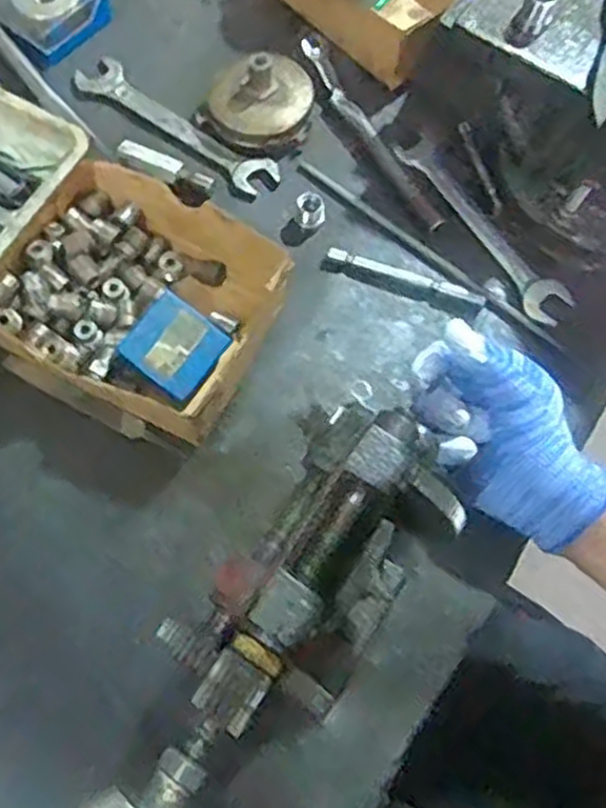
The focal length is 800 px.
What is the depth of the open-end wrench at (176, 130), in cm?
58.6
